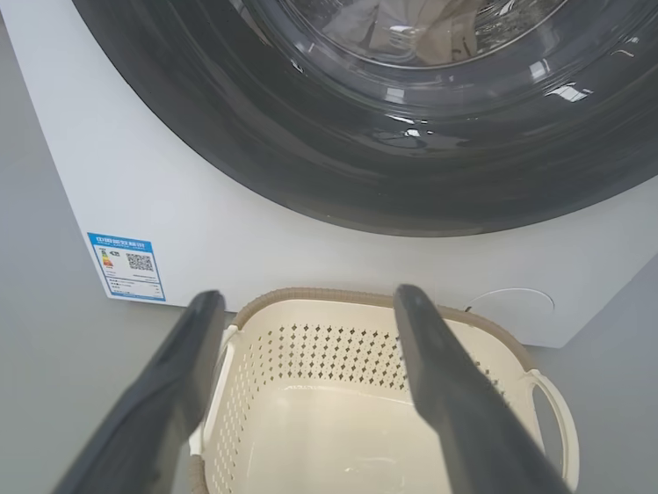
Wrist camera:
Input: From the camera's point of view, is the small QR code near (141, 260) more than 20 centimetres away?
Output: yes
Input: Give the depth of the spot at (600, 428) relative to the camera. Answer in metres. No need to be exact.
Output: 0.48 metres
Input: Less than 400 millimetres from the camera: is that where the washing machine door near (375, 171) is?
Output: yes
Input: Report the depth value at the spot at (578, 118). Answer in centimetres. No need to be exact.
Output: 29 centimetres
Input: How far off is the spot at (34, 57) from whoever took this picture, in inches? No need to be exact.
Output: 11 inches
